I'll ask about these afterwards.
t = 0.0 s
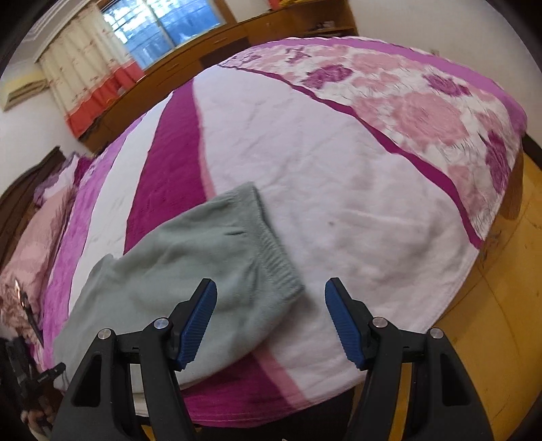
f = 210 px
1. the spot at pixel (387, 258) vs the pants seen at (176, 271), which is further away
I think the pants seen at (176, 271).
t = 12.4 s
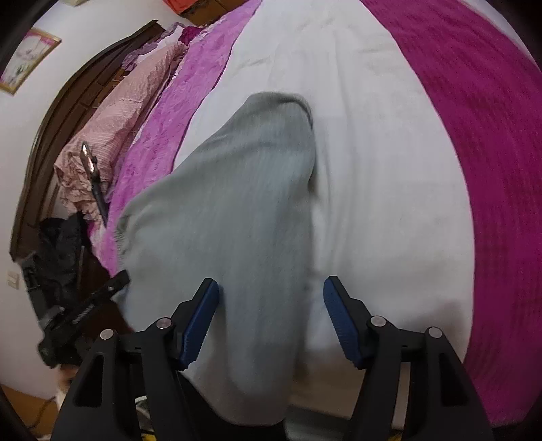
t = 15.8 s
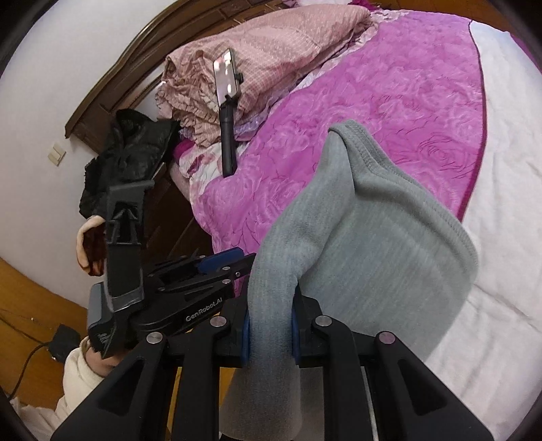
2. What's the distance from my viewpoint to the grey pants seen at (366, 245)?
The depth is 5.2 inches.
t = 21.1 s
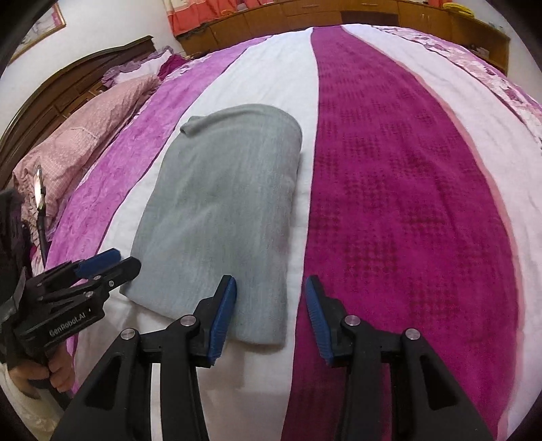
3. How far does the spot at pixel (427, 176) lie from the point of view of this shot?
5.2 inches from the camera.
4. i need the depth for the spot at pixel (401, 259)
Estimated at 4.5 inches.
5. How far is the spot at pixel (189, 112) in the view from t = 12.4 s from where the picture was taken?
Approximately 11.3 inches.
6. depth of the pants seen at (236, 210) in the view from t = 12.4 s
I'd estimate 5.0 inches.
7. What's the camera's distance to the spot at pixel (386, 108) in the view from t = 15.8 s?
10.0 inches.
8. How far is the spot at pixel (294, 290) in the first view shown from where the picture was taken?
The depth is 5.3 inches.
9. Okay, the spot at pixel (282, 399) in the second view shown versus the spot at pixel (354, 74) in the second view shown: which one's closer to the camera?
The spot at pixel (282, 399) in the second view shown is nearer the lens.
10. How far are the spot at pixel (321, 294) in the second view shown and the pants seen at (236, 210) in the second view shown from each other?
Looks like 2.8 inches.
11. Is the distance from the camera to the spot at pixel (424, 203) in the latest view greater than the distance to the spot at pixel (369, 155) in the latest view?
No.
